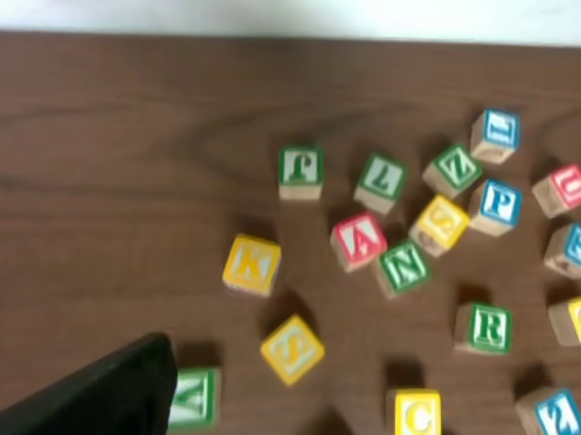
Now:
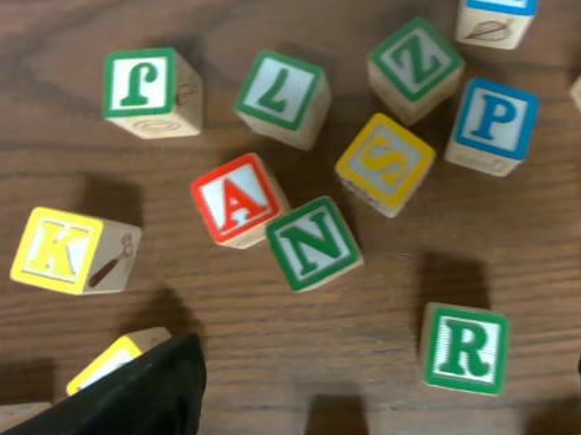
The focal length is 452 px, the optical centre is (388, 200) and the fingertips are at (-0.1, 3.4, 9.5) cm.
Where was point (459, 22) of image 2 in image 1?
[476, 147]
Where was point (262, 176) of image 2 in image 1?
[375, 225]
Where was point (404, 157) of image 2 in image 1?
[453, 220]
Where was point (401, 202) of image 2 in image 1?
[450, 245]
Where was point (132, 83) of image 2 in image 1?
[296, 166]
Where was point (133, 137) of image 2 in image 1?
[276, 197]
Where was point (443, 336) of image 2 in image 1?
[478, 321]
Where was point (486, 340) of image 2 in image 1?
[500, 323]
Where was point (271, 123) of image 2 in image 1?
[376, 195]
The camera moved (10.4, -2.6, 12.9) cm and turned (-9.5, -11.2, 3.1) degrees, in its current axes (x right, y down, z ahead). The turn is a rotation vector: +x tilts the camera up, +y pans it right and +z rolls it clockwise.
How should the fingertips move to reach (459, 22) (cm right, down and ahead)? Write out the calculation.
Same point in image 1: (476, 147)
Lens distortion: small
Without the rotation = (476, 147) rotated by (9.5, 11.2, -3.1) degrees = (572, 55)
Parallax in x = 572 − 459 = 113 px
Pixels from centre = 572 − 388 = 184 px
Depth = (focal length × move right − pixels from centre × move ahead) / parallax = (452 × 10.4 − 184 × 12.9) / 113 = (4700.8 − 2373.6) / 113 = 2327.2 / 113 = 20.6 cm
Right of the camera = (x − centre x) × depth / focal length = (459 − 388) × 20.6 / 452 = 3.2 cm
Down from the camera = (y − centre y) × depth / focal length = (22 − 200) × 20.6 / 452 = -8.1 cm
Offset = (right, down, depth) − fingertips = (3.2, -8.1, 20.6) − (-0.1, 3.4, 9.5) = (3.3, -11.5, 11.1) cm
Between the fingers? no
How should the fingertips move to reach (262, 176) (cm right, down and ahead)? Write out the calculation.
Same point in image 1: (375, 225)
Lens distortion: small
Without the rotation = (375, 225) rotated by (9.5, 11.2, -3.1) degrees = (464, 148)
Parallax in x = 464 − 262 = 202 px
Pixels from centre = 464 − 388 = 76 px
Depth = (focal length × move right − pixels from centre × move ahead) / parallax = (452 × 10.4 − 76 × 12.9) / 202 = (4700.8 − 980.4) / 202 = 3720.4 / 202 = 18.4 cm
Right of the camera = (x − centre x) × depth / focal length = (262 − 388) × 18.4 / 452 = -5.1 cm
Down from the camera = (y − centre y) × depth / focal length = (176 − 200) × 18.4 / 452 = -1.0 cm
Offset = (right, down, depth) − fingertips = (-5.1, -1.0, 18.4) − (-0.1, 3.4, 9.5) = (-5.0, -4.4, 8.9) cm
Between the fingers? no
